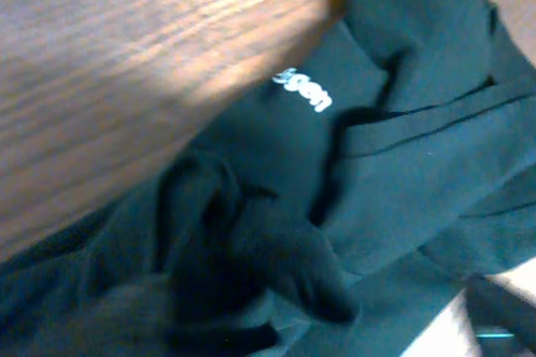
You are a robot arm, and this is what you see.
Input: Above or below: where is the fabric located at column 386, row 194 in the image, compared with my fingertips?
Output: above
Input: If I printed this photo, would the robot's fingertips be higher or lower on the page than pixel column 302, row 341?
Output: higher
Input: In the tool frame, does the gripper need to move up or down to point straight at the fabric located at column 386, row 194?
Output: down
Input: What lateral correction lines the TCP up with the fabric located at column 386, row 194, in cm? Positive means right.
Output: +3.8
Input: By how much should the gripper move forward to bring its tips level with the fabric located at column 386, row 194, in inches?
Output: 3.3
